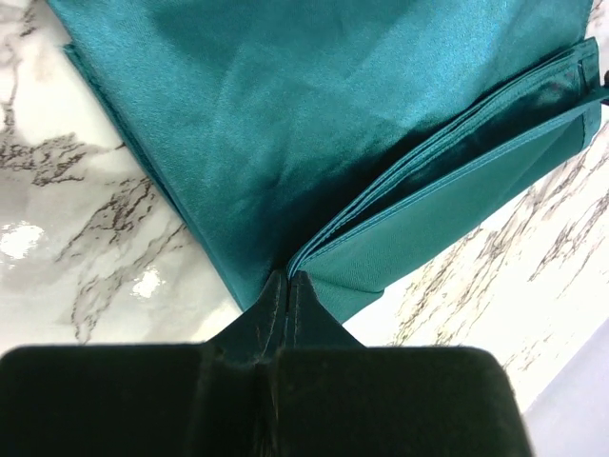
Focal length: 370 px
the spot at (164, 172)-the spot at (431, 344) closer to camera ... The spot at (164, 172).
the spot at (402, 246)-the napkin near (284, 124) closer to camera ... The napkin near (284, 124).
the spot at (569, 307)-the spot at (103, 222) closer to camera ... The spot at (103, 222).
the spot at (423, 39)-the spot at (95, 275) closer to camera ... The spot at (95, 275).
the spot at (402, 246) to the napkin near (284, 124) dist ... 9.9 cm.
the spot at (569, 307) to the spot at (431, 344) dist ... 25.3 cm.
